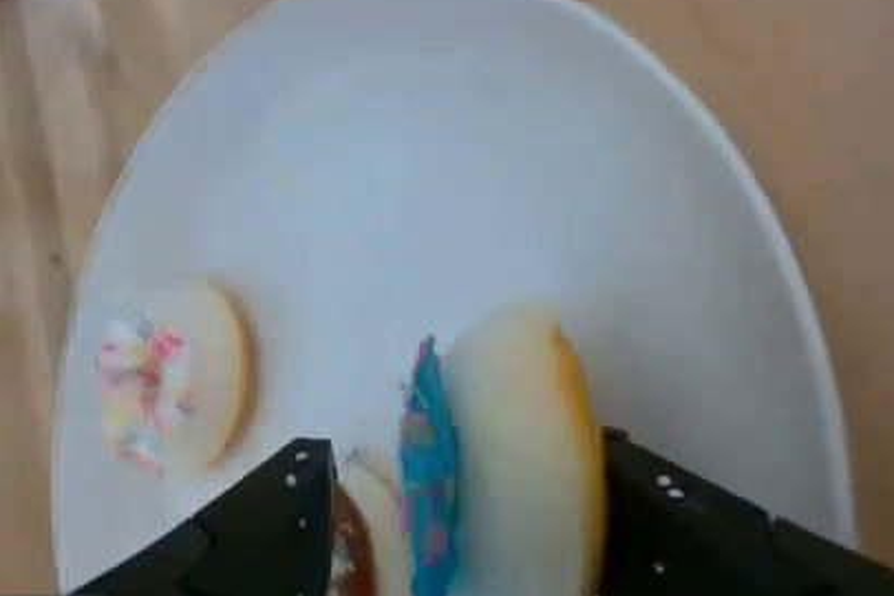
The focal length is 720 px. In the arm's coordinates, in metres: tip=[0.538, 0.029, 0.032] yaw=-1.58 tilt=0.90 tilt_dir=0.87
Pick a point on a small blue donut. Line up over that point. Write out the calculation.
Small blue donut: pixel (482, 484)
Where the gripper would land: (457, 453)
Gap right in the image ≈ 0.008 m
Gap up in the image ≈ -0.004 m
Image right, in the arm's axes = (cos(yaw), sin(yaw)) = (cos(-1.58), sin(-1.58)) = (-0.009, -1.000)
Image up, in the arm's axes = (-sin(yaw), cos(yaw)) = (1.000, -0.009)
Move = gap right × image right + gap up × image up = 0.008 × (-0.009, -1.000) + (-0.004) × (1.000, -0.009) = (-0.004, -0.008) m
New position = tip + move = (0.538, 0.029) + (-0.004, -0.008) = (0.534, 0.021) m
Length of the move = √((-0.004)² + (-0.008)²) = 0.009 m
Lined up already (within 0.02 m)? 0.009 < 0.02, so yes
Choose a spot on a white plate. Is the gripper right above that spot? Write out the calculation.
White plate: pixel (561, 173)
Where the gripper would land: (457, 453)
Gap right in the image ≈ 0.013 m
Gap up in the image ≈ 0.046 m
Image right, in the arm's axes = (cos(yaw), sin(yaw)) = (cos(-1.58), sin(-1.58)) = (-0.009, -1.000)
Image up, in the arm's axes = (-sin(yaw), cos(yaw)) = (1.000, -0.009)
Move = gap right × image right + gap up × image up = 0.013 × (-0.009, -1.000) + 0.046 × (1.000, -0.009) = (0.046, -0.013) m
New position = tip + move = (0.538, 0.029) + (0.046, -0.013) = (0.584, 0.016) m
Length of the move = √(0.046² + (-0.013)²) = 0.048 m
Lined up (within 0.02 m)? 0.048 ≥ 0.02, so no
